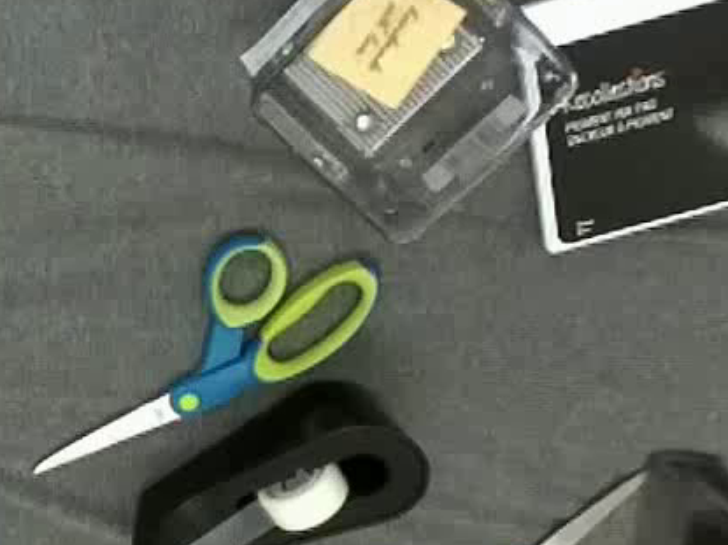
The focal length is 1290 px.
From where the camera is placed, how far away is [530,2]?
0.64 metres

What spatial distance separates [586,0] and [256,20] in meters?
0.15

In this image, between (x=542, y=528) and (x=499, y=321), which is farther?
(x=542, y=528)

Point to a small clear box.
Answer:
[446, 174]

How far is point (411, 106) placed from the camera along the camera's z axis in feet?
2.06

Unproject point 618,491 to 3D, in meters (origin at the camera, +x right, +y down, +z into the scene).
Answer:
(0.140, 0.126, 0.776)

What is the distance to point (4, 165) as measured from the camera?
1.985 ft

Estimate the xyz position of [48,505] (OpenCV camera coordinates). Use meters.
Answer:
(-0.172, 0.129, 0.692)

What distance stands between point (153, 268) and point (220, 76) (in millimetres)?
102

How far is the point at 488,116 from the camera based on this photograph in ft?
2.09

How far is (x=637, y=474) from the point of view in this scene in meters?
0.77

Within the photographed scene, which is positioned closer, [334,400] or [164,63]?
[164,63]

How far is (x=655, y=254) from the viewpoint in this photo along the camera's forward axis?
71.2cm

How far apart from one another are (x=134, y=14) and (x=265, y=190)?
4.26 inches

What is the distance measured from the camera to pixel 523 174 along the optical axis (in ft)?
2.20

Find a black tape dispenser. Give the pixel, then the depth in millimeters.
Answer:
(281, 496), 660 millimeters

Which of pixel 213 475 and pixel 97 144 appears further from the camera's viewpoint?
pixel 213 475

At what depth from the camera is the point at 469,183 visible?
2.057 ft

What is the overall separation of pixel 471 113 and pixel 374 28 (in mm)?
72
